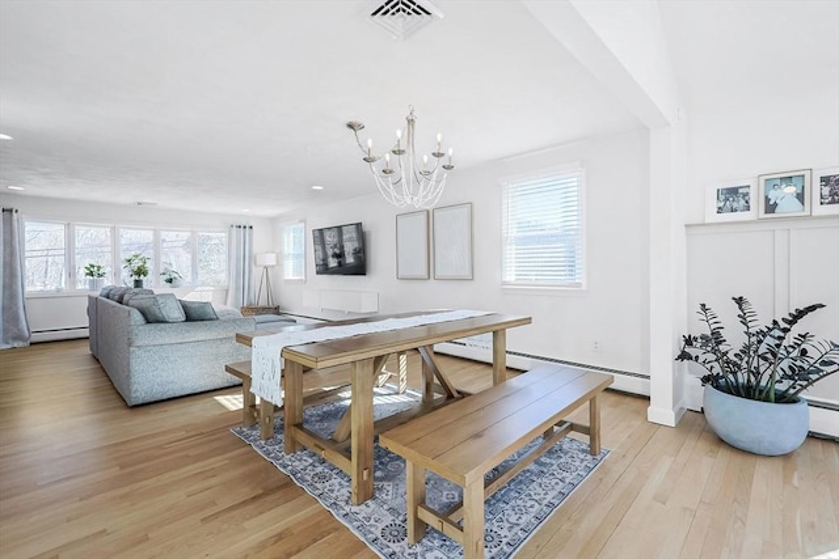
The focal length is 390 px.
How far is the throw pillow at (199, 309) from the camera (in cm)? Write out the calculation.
Endpoints: (179, 300), (218, 319)
Real size ≈ 40.5 cm
Size in the image = √((218 - 179)² + (319 - 300)²) = 43 px
Distance from the camera = focal length × real size / size in the image = 390 × 40.5 / 43 = 367.3 cm
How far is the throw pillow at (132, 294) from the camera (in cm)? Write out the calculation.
Endpoints: (116, 302), (152, 289)
Real size ≈ 37.4 cm
Size in the image = √((152 - 116)² + (302 - 289)²) = 38 px
Distance from the camera = focal length × real size / size in the image = 390 × 37.4 / 38 = 383.8 cm
